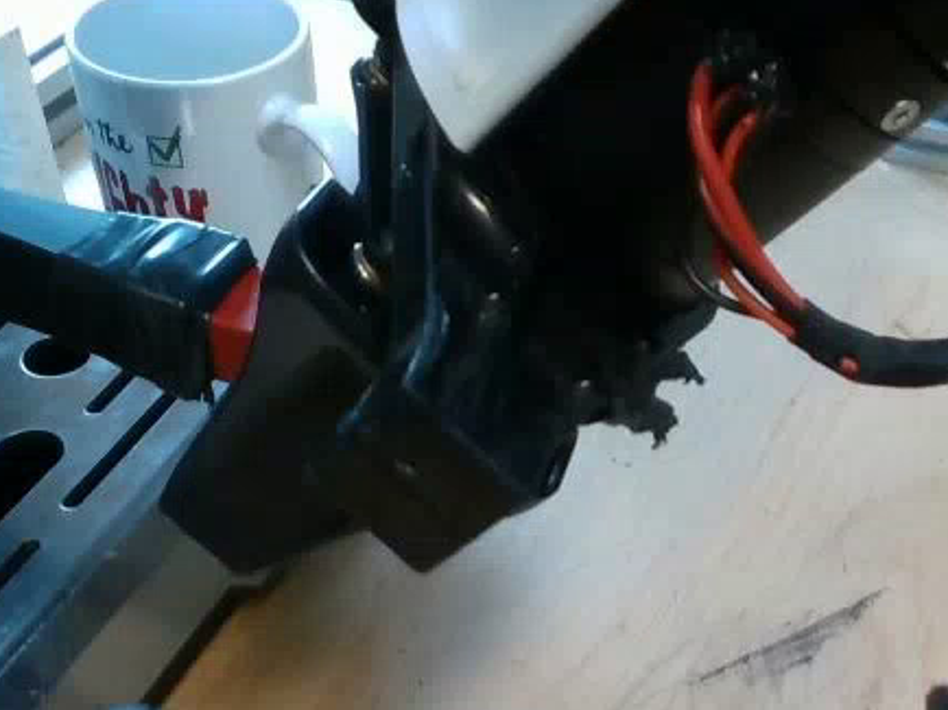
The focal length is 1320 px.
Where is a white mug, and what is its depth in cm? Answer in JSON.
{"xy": [208, 127], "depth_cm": 43.3}
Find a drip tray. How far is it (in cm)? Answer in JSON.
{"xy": [9, 588], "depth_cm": 32.3}
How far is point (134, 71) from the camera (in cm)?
47.5
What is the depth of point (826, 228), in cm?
54.4
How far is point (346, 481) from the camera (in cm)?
16.1
